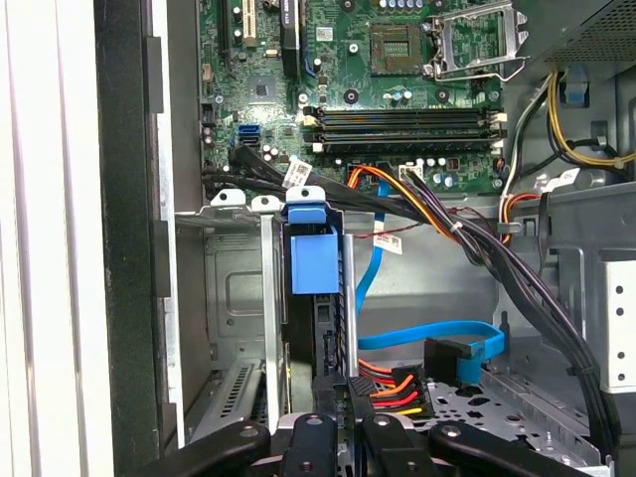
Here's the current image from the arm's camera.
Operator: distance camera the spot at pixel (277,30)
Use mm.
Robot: ~315 mm
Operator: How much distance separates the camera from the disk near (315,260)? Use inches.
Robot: ~7 in
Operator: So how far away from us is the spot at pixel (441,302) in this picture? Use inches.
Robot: ~13 in
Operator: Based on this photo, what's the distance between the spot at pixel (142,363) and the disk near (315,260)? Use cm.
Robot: ~8 cm
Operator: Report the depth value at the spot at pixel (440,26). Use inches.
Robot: ~13 in
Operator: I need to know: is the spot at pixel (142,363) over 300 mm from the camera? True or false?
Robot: false
